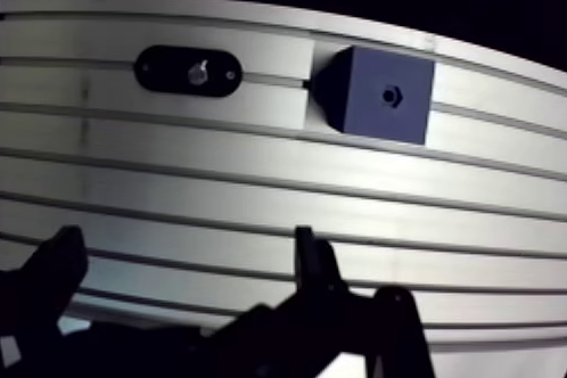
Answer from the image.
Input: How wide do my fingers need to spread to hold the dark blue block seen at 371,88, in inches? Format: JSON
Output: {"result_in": 2.8}
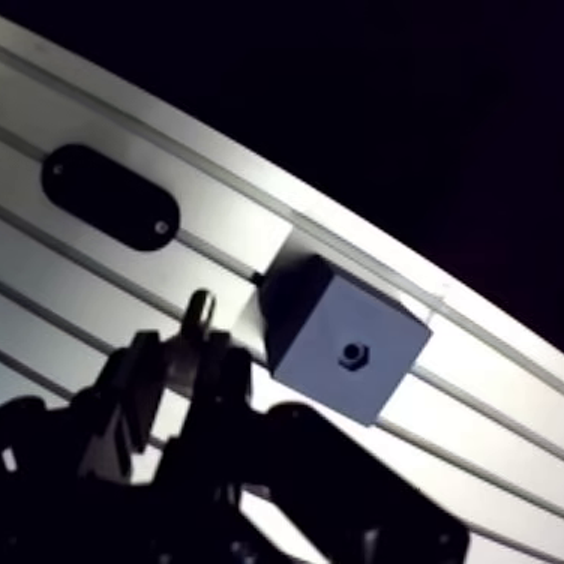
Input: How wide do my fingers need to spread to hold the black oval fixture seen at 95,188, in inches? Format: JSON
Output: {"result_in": 1.7}
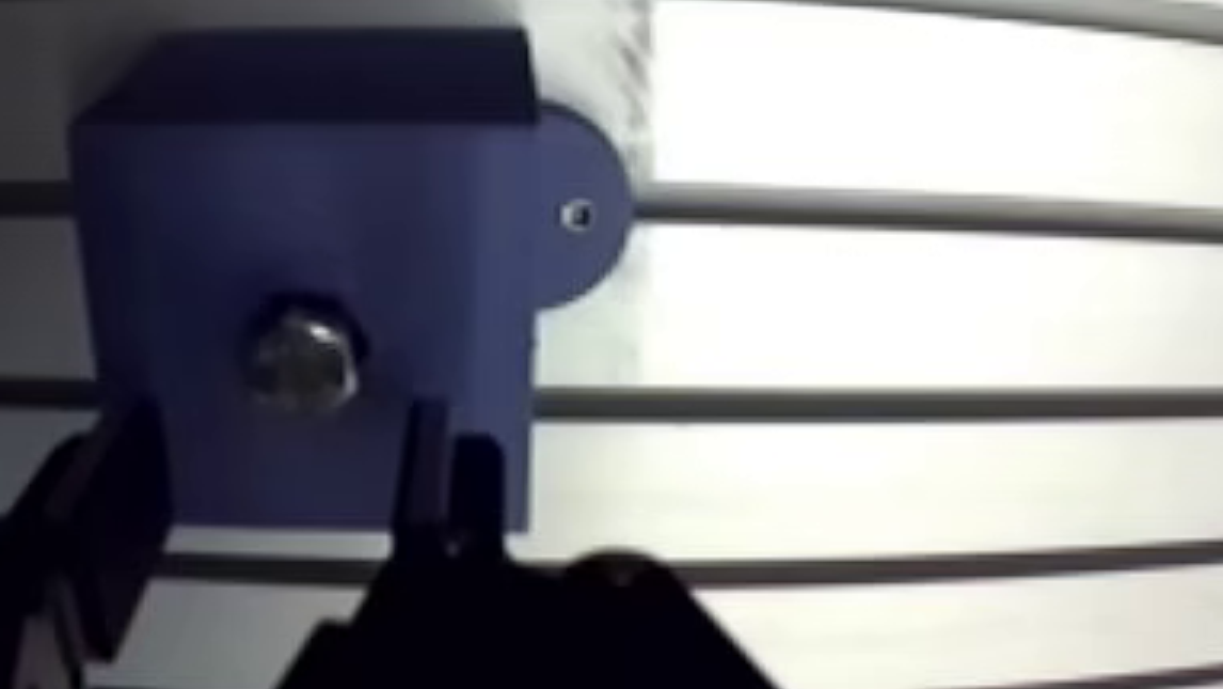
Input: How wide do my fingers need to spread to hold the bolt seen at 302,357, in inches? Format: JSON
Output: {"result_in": 0.7}
